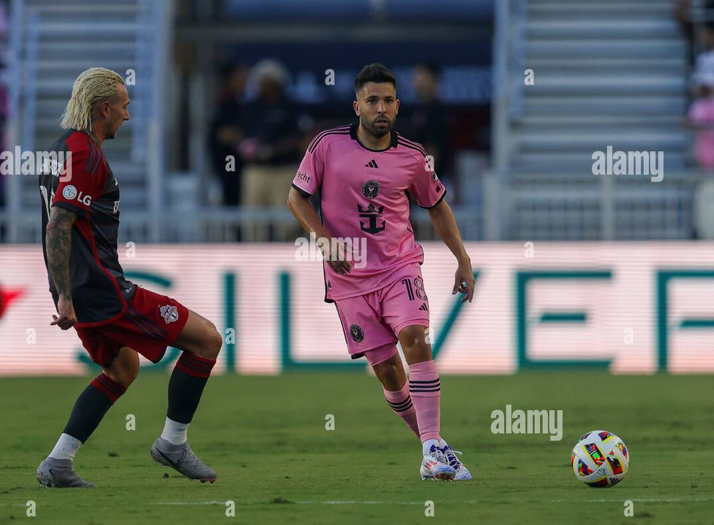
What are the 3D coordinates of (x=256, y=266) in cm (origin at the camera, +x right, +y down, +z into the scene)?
(-105, 4, 1620)

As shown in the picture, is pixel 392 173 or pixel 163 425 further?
pixel 163 425

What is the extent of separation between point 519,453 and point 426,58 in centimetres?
1786

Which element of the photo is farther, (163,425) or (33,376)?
(33,376)

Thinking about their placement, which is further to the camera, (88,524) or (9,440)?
(9,440)

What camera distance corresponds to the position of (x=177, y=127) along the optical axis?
23265 millimetres

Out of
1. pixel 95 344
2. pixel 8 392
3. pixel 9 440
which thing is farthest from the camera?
pixel 8 392

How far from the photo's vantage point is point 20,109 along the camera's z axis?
19.8 metres

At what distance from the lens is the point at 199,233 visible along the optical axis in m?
16.9

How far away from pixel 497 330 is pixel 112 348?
8438 mm

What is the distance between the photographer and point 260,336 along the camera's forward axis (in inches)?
633

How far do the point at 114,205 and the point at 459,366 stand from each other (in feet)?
28.5

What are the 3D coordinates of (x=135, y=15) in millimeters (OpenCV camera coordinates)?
(-3191, -3565, 22385)

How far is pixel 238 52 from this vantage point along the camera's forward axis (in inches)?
1034

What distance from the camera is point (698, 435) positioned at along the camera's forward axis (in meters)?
10.6

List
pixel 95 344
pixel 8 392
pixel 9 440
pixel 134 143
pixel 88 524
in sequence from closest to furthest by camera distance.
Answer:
pixel 88 524
pixel 95 344
pixel 9 440
pixel 8 392
pixel 134 143

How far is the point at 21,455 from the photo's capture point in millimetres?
9601

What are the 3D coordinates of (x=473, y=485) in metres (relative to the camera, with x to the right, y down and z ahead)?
(0.60, 1.14, 7.92)

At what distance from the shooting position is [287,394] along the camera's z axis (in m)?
13.9

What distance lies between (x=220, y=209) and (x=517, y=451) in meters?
8.47

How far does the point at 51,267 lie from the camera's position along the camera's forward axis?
7.43 metres

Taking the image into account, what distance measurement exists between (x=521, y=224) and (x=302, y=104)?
934 cm

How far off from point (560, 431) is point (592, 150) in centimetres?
1024
